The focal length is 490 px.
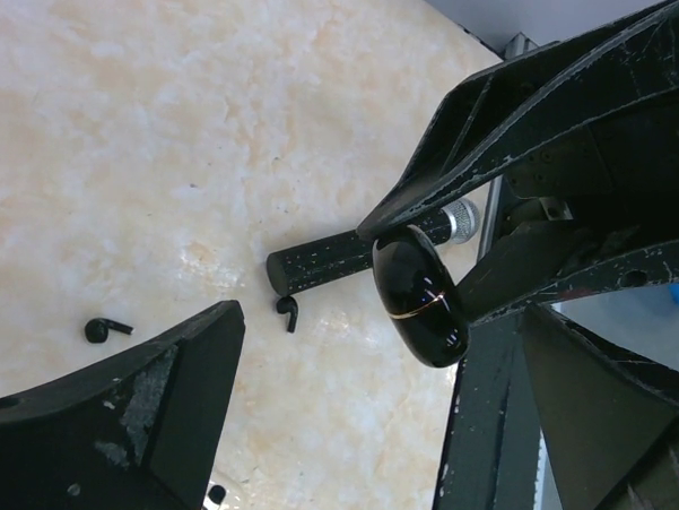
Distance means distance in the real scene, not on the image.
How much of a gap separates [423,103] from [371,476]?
407mm

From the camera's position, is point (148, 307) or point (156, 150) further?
point (156, 150)

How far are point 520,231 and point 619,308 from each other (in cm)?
51.3

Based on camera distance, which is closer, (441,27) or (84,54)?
(84,54)

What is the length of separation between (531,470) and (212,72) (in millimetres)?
508

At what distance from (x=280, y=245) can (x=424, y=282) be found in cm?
30.7

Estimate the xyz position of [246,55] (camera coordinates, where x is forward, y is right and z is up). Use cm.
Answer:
(48.1, -8.9, 19.3)

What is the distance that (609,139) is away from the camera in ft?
0.552

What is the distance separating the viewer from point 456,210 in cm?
48.6

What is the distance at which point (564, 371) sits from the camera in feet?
0.357

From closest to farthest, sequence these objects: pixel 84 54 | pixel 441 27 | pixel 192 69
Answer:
pixel 84 54, pixel 192 69, pixel 441 27

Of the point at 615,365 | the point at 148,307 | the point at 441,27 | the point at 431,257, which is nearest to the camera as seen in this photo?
the point at 615,365

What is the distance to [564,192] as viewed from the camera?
0.199 metres

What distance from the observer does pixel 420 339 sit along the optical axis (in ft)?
0.499

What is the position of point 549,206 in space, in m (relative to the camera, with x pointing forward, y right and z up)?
(0.214, 0.095, 0.022)

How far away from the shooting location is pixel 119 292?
1.241 feet

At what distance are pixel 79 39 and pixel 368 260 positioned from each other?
304mm

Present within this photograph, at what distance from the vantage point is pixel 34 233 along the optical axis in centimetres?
36.5

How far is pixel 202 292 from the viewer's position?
40.4cm

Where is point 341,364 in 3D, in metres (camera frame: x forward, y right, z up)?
(0.441, 0.003, -0.098)

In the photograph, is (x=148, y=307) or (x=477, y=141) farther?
(x=148, y=307)

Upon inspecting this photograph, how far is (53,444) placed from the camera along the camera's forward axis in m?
0.069

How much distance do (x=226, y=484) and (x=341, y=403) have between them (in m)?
0.113
